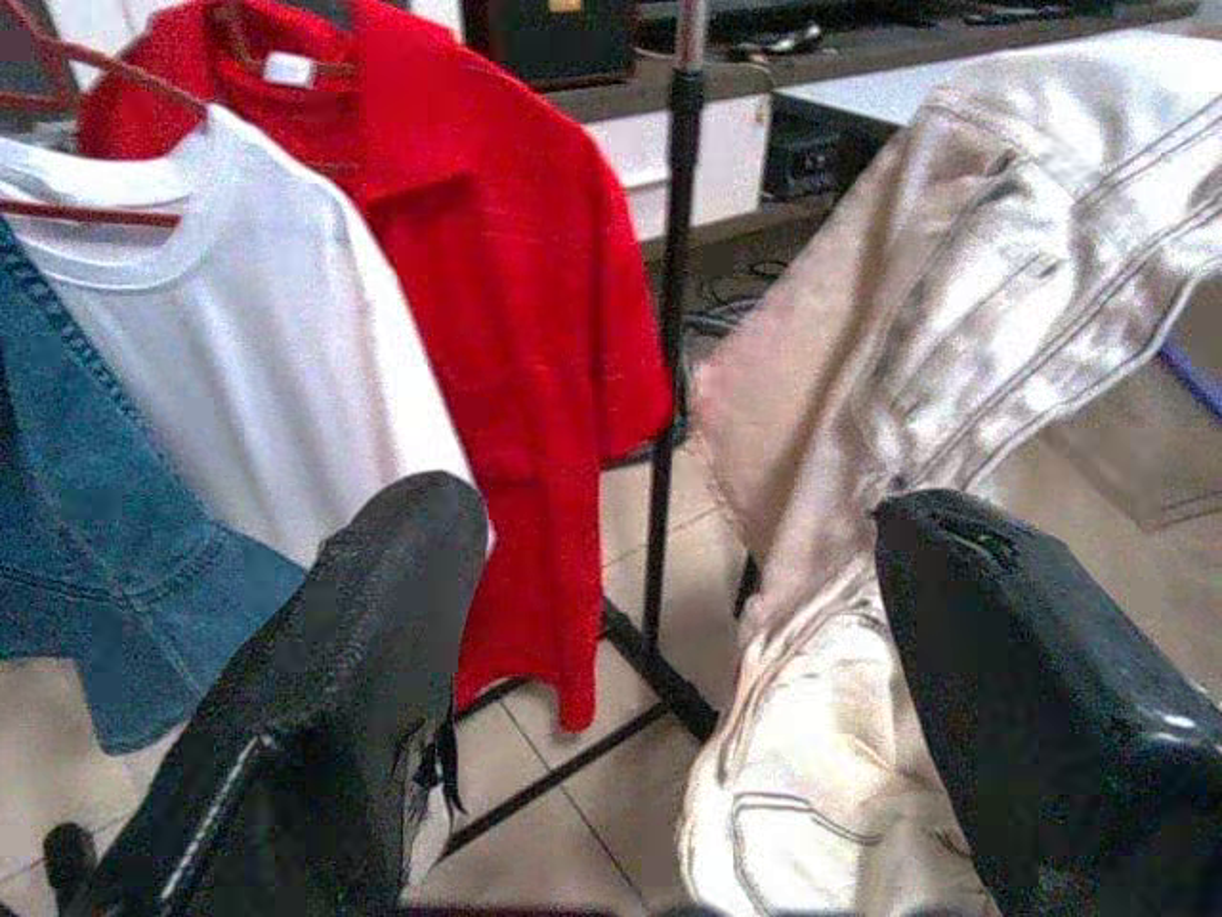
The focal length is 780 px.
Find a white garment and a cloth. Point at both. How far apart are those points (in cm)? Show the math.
White garment: at (256, 329), depth: about 40.5 cm
Cloth: at (1020, 247), depth: about 32.1 cm
Offset in the image plane: about 35.6 cm
Depth offset = 40.5 - 32.1 = 8.4 cm
Distance = sqrt(offset in the image plane^2 + depth offset^2) = sqrt(35.6^2 + 8.4^2) = 36.6 cm
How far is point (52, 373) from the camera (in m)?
0.322
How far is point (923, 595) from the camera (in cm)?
8.9
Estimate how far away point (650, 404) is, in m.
0.507
